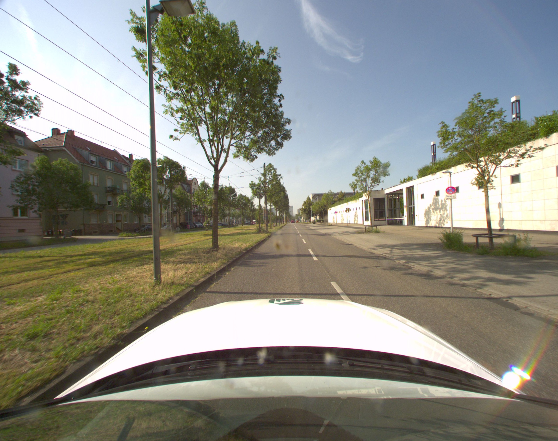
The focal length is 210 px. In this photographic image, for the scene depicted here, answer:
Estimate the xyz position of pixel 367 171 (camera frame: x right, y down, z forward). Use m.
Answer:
(8.24, -4.53, 20.31)

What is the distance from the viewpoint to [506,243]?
24.4 feet

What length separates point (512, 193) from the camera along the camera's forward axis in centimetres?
1402

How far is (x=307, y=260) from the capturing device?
7856 millimetres

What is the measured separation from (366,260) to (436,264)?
2111 mm

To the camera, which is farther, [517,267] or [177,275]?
[517,267]

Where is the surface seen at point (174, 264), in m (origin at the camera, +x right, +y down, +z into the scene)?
(-3.31, 1.39, 6.41)

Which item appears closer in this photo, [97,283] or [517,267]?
[97,283]

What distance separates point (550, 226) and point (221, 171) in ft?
60.6

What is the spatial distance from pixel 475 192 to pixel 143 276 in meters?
22.4

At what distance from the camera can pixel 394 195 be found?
37898mm

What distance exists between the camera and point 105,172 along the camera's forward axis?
4001 cm

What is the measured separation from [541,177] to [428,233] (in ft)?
21.4

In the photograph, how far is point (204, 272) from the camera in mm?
5449

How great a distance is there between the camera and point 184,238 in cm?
1760

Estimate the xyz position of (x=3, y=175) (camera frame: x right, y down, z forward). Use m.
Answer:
(-34.45, -5.30, 25.74)

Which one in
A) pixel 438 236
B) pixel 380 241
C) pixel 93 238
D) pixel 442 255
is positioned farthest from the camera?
pixel 93 238

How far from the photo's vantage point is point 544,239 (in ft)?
32.7

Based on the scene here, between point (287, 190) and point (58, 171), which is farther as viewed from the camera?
point (287, 190)

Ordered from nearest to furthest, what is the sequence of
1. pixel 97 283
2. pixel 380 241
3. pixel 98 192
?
1. pixel 97 283
2. pixel 380 241
3. pixel 98 192

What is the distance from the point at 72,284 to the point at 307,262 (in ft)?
20.3

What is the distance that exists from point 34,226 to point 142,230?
499 inches

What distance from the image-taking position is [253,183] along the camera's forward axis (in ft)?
71.7
